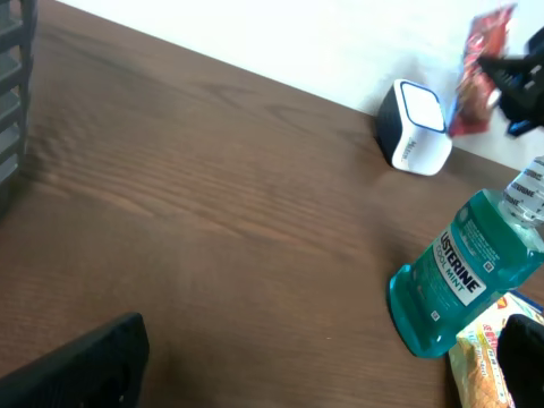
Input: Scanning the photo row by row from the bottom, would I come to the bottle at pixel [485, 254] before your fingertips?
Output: no
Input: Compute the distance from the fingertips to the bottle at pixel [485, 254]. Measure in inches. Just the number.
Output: 7.2
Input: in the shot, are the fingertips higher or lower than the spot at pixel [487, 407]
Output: higher
